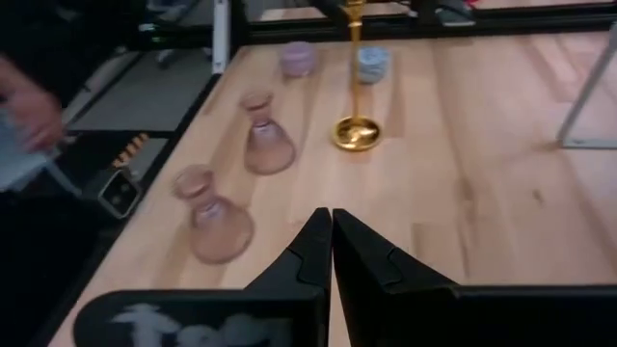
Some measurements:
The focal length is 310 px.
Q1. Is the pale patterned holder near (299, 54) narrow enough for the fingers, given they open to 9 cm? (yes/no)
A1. yes

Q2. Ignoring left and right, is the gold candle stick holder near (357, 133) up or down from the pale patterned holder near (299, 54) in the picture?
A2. down

